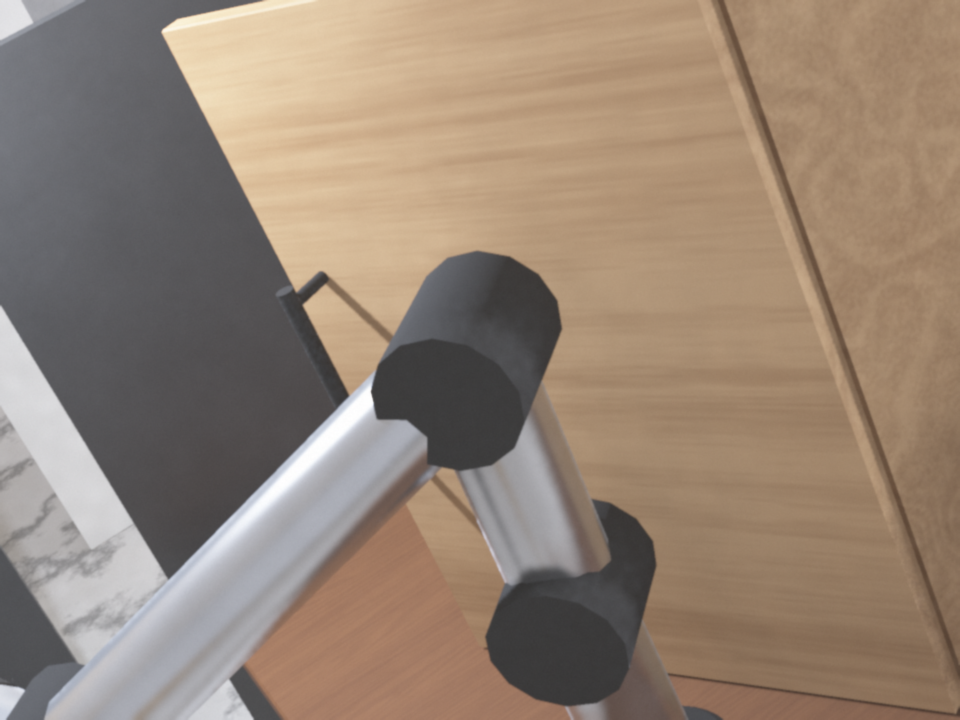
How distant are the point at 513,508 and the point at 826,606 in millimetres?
208

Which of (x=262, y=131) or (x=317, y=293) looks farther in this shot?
(x=317, y=293)

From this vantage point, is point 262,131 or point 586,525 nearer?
point 586,525

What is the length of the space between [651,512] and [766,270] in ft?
0.662

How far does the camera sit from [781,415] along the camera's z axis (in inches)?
33.29

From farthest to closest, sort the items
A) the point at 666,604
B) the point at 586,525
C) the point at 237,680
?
the point at 237,680 > the point at 666,604 > the point at 586,525

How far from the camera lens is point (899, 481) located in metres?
0.850

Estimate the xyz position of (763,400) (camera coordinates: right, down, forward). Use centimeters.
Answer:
(14.1, 2.0, 84.6)

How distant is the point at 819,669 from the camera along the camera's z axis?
3.110 ft

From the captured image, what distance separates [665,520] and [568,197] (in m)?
0.209

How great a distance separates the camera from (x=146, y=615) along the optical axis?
82.3 centimetres

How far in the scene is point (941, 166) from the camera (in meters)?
0.810

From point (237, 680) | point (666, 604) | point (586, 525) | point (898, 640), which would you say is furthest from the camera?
point (237, 680)

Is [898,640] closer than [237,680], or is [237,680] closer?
[898,640]

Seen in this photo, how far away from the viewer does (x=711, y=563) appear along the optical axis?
94.4 centimetres

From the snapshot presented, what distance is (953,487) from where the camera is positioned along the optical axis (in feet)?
2.845

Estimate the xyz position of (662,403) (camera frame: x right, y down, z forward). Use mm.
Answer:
(95, 23, 888)

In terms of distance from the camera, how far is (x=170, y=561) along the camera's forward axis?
1.355 m

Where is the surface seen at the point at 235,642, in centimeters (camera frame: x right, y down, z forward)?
(-11.7, 13.5, 81.3)

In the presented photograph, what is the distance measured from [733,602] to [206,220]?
0.544 meters

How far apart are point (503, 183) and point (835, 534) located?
0.248 m

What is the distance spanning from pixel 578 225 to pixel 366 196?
13.5 centimetres

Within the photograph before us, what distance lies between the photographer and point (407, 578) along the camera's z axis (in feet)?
4.064
